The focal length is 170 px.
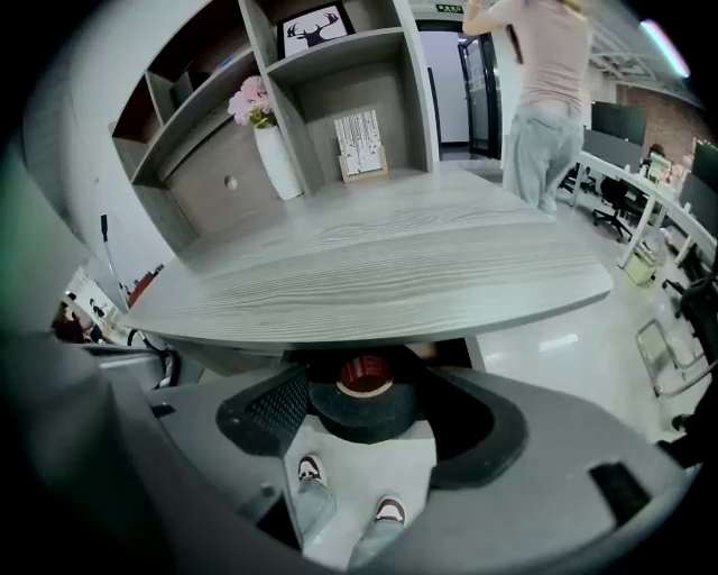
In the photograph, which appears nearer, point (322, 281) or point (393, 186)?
point (322, 281)

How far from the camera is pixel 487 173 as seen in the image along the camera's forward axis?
6.770ft

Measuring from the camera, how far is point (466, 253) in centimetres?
10.5

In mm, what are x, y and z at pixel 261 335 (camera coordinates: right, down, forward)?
(-64, 34, 95)

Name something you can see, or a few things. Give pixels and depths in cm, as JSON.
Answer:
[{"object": "black tape roll", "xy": [360, 416], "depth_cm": 7.5}]

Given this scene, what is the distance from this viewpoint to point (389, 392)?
0.084 m

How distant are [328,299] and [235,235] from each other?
33.0 centimetres

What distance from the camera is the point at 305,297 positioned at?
111mm

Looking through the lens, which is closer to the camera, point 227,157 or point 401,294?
point 401,294

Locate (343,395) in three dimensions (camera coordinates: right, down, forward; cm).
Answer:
(-1.1, 6.4, 8.4)

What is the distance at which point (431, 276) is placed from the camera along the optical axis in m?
0.098

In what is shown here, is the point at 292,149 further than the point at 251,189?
No

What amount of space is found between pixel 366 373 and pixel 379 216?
0.490 feet

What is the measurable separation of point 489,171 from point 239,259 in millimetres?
3390

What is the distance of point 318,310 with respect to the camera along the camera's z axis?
9.9 centimetres

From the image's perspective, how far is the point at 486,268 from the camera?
0.299 feet

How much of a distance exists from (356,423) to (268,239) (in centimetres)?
23.0

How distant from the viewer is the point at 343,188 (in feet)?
1.039
